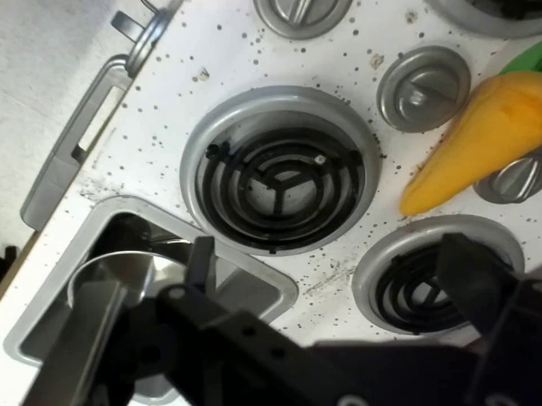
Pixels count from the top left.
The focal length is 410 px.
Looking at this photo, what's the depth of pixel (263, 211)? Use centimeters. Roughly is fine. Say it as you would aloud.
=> thirty centimetres
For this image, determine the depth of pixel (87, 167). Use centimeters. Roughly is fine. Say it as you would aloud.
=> twenty-eight centimetres
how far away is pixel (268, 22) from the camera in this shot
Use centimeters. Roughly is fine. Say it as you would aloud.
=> twenty-three centimetres
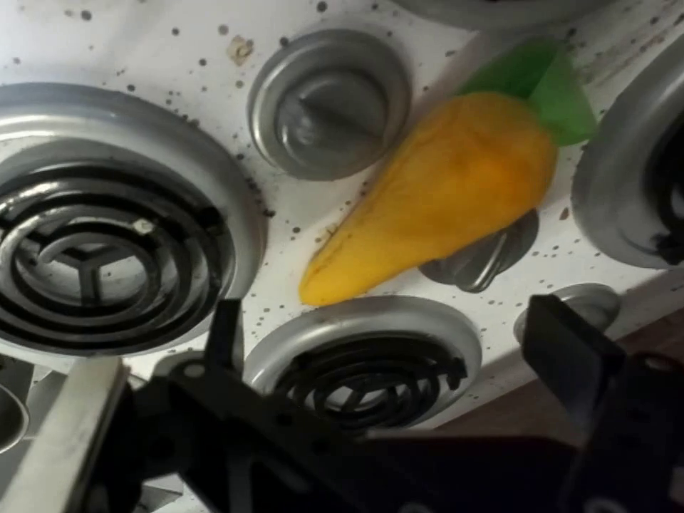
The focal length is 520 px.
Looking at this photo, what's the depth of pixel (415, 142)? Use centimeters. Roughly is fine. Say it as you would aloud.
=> seventeen centimetres
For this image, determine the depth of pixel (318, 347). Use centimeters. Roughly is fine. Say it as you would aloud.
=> twenty-six centimetres
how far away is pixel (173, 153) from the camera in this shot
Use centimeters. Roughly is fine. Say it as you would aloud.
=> seventeen centimetres
